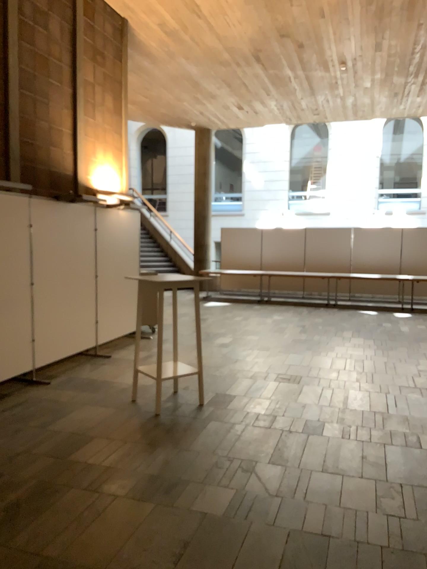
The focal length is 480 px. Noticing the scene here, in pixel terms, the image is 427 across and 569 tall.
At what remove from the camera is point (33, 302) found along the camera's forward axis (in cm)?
494

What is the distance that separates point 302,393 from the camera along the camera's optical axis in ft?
15.1

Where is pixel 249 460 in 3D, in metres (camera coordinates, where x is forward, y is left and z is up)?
(3.26, -0.25, -1.24)

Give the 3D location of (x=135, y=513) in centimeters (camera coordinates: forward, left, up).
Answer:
(262, 42, -129)

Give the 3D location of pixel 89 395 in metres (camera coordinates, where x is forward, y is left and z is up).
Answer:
(4.49, 1.16, -1.10)

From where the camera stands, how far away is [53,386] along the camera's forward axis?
4723 millimetres

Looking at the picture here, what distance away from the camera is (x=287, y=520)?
257 cm

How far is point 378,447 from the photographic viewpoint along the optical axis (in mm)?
3510

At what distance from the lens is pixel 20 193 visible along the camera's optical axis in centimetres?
480

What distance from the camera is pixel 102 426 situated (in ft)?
12.4

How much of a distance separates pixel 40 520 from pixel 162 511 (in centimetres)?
65

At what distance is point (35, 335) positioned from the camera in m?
4.99

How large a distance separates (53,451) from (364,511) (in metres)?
2.09

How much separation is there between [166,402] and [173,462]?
3.86 feet

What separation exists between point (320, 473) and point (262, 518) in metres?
0.65

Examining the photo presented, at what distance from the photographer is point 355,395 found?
453cm

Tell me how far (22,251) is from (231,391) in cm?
251
